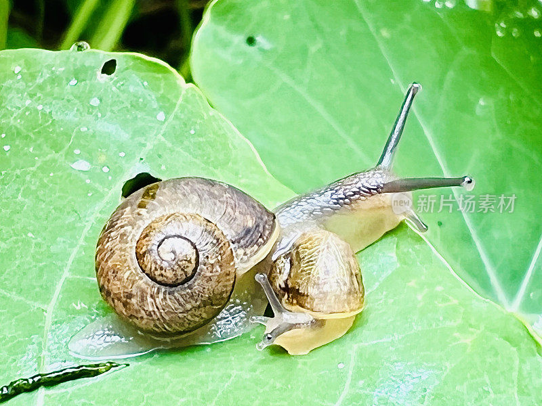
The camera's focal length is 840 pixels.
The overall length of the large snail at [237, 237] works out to 2 inches.
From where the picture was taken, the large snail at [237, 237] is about 4 inches away.
